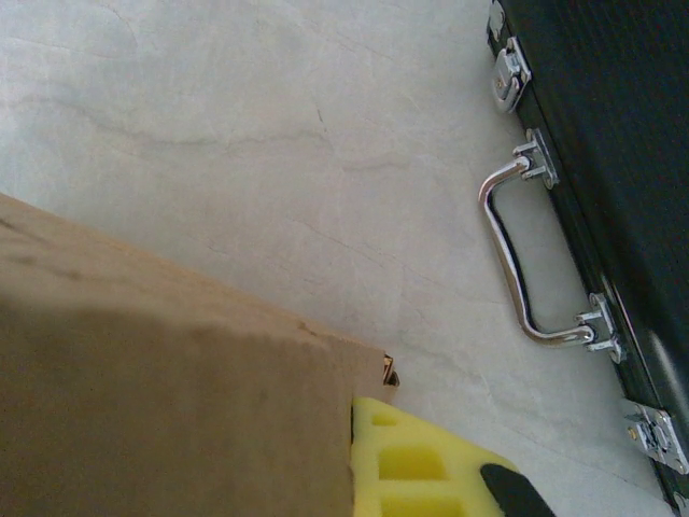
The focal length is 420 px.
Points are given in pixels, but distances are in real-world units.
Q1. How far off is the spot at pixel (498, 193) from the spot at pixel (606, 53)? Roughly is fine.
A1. About 3 inches

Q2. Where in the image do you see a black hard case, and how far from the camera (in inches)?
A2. (604, 139), 7 inches

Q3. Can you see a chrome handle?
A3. Yes

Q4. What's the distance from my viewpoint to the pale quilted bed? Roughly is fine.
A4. Not in the image

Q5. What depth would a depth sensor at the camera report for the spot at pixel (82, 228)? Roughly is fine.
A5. About 12 inches

